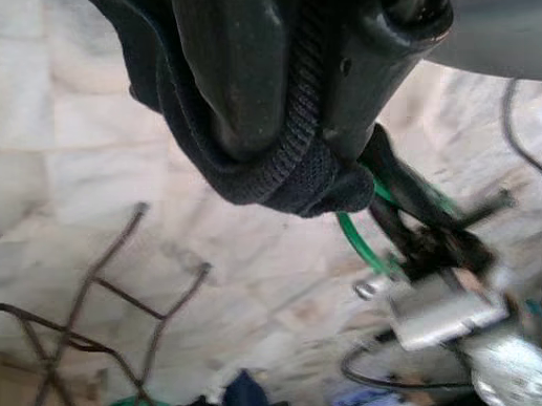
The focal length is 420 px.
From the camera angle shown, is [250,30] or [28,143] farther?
[28,143]

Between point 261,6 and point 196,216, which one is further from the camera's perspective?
point 196,216

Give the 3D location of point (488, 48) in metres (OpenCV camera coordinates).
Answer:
(0.173, -0.123, 0.330)

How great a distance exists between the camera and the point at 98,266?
103.8cm

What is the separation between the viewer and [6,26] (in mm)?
693

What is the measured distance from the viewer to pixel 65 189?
0.972m

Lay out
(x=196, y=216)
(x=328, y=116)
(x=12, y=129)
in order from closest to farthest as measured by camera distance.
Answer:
1. (x=328, y=116)
2. (x=12, y=129)
3. (x=196, y=216)

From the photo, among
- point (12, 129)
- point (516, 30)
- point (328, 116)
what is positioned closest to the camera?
point (328, 116)

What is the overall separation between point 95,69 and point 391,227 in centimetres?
73.8

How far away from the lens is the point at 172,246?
4.150ft

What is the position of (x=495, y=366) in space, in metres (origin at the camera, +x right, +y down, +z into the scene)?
(0.142, 0.104, 0.269)

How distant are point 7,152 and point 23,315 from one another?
1.384 ft

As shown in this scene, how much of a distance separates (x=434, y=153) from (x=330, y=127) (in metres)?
1.412

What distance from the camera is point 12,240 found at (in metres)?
1.022

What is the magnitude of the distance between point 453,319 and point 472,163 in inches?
56.24

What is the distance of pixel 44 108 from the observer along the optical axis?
0.822 m

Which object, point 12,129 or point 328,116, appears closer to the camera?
point 328,116

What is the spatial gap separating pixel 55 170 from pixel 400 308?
35.52 inches

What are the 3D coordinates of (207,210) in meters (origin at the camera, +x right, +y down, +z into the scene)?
(-0.187, 0.021, 1.205)

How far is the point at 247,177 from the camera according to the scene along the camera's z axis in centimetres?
7.5

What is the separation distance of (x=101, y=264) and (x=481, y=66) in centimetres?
96.0

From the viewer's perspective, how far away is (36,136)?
2.810ft

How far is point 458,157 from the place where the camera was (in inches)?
56.70
